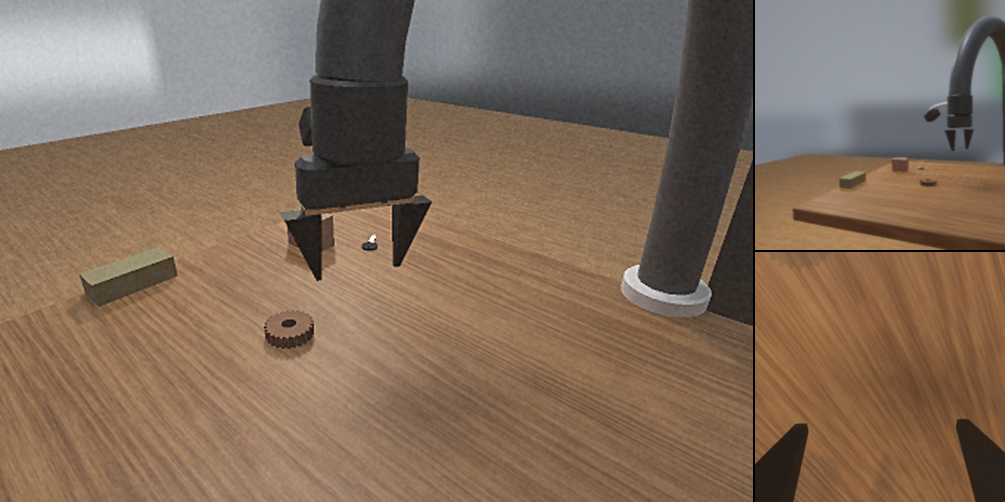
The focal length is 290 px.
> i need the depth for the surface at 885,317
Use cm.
21.1 cm
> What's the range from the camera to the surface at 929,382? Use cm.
24.5 cm
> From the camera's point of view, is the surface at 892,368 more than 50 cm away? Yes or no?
no
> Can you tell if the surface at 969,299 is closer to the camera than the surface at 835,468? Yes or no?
yes
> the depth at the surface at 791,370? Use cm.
24.0 cm
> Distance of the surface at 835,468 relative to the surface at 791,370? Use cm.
13.1 cm
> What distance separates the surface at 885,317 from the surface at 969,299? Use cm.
6.1 cm
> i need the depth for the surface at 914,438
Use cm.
28.5 cm
